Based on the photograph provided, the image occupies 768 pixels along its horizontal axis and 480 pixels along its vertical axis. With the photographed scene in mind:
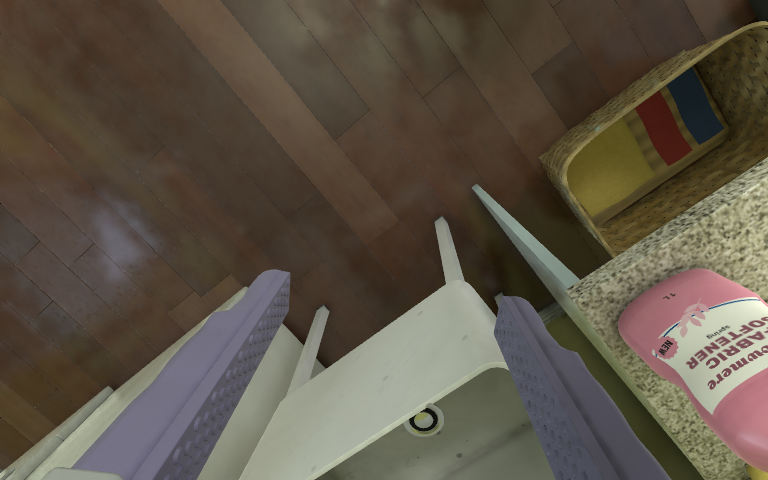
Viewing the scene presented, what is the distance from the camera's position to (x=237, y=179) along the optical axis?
1.34 meters

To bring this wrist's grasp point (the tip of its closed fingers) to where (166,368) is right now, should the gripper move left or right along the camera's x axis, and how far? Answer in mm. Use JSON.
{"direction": "left", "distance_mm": 54}

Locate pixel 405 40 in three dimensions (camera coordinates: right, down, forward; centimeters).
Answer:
(6.1, -56.7, 120.9)

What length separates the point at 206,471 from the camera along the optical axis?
0.87 meters

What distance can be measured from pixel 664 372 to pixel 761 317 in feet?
0.29

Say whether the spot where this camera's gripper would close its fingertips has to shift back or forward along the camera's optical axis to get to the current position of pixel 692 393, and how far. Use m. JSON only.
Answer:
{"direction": "forward", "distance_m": 0.175}

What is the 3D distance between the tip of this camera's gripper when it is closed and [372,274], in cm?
125.7

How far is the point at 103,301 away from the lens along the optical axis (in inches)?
58.31

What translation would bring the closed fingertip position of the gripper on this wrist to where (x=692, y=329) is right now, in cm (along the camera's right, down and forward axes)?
(26.7, 5.4, 20.7)

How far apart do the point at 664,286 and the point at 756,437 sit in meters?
0.17

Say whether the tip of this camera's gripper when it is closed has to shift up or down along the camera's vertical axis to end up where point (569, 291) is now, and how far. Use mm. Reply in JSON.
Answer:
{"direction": "down", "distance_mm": 33}

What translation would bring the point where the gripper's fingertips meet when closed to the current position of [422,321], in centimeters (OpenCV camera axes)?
(6.7, 12.4, 61.1)

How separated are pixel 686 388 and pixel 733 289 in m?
0.11

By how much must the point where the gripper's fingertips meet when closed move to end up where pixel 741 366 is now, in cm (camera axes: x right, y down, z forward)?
(26.3, 7.0, 15.1)

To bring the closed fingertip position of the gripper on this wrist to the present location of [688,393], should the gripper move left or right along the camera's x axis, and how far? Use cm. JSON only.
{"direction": "right", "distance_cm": 24.6}

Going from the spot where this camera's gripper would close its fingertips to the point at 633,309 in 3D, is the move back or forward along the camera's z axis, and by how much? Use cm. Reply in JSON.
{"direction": "forward", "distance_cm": 27.3}

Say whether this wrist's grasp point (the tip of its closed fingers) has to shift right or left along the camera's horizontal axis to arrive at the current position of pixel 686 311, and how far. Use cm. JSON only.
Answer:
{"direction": "right", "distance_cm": 27.3}

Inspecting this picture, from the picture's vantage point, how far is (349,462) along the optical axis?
0.96 metres

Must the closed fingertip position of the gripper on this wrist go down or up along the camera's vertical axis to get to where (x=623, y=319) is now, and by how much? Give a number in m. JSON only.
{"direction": "down", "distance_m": 0.059}

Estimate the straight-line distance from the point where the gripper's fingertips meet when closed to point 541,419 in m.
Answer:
0.07
